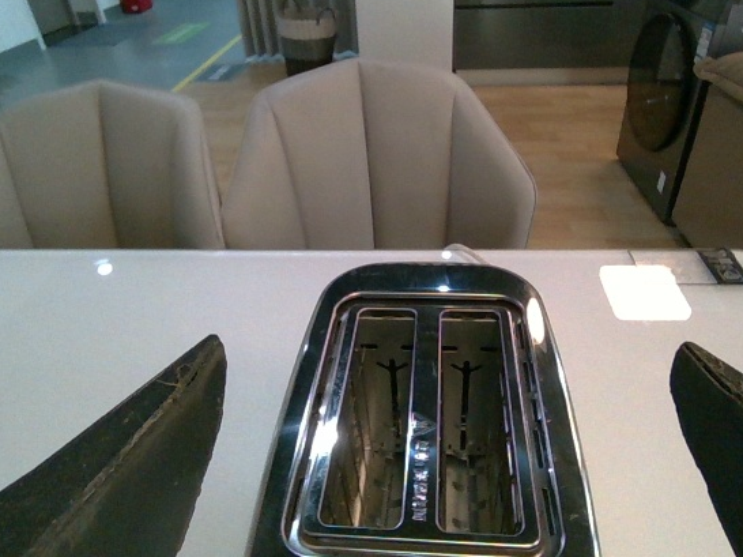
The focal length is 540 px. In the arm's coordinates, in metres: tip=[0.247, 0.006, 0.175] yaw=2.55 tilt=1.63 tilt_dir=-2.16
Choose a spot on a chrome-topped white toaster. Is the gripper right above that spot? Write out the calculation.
Chrome-topped white toaster: at (422, 290)
Going straight down, the gripper lands: below the picture
Gap right in the picture ≈ -0.001 m
Gap up in the picture ≈ 0.218 m
Picture right, in the arm's axes = (cos(yaw), sin(yaw)) = (cos(2.55), sin(2.55)) = (-0.830, 0.558)
Picture up, in the arm's axes = (-sin(yaw), cos(yaw)) = (-0.558, -0.830)
Move = gap right × picture right + gap up × picture up = -0.001 × (-0.830, 0.558) + 0.218 × (-0.558, -0.830) = (-0.121, -0.181) m
New position = tip + move = (0.247, 0.006) + (-0.121, -0.181) = (0.126, -0.175) m
Length of the move = √((-0.121)² + (-0.181)²) = 0.218 m
Lined up (within 0.02 m)? 0.218 ≥ 0.02, so no
